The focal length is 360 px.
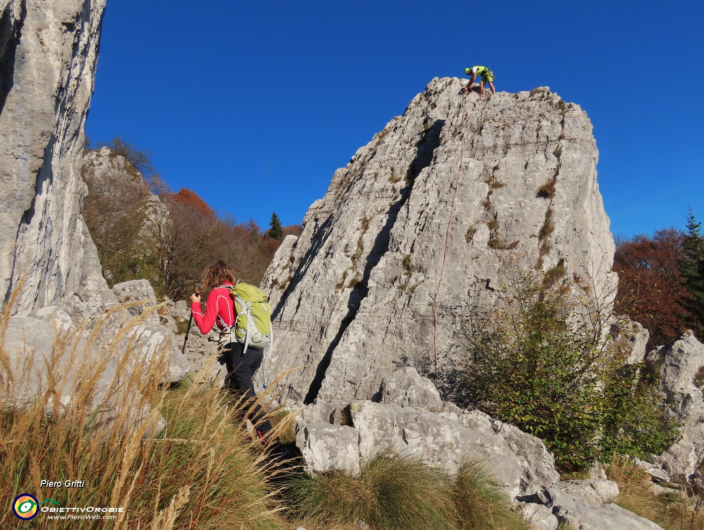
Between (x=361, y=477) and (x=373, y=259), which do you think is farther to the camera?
(x=373, y=259)

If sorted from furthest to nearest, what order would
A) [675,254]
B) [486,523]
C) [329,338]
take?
[675,254] → [329,338] → [486,523]

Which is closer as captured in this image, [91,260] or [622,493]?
[622,493]

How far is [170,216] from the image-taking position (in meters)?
18.8

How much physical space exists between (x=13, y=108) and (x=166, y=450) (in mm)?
3712

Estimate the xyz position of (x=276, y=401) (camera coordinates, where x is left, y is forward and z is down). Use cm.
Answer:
(161, 763, 291)

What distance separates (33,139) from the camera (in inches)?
145

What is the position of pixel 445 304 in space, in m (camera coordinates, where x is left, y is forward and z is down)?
(-2.15, 8.25, 0.91)

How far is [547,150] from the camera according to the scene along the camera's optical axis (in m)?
10.3

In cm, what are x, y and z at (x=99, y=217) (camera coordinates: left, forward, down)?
(1076, 1523, -200)

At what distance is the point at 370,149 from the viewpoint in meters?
15.5

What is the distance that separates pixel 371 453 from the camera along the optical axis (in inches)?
156

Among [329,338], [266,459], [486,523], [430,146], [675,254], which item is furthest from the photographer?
[675,254]

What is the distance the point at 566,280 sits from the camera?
7.57 meters

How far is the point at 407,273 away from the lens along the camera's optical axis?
9.14 metres

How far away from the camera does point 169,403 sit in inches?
153

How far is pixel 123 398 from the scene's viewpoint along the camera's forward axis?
2.14m

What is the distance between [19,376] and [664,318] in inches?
1351

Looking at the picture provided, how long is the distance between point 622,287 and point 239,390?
8.00 m

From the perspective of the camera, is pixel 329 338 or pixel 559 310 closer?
pixel 559 310

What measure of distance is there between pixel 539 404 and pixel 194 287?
16080mm

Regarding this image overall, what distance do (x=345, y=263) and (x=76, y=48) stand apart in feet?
23.8

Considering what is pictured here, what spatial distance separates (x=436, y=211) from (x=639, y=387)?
5759 millimetres
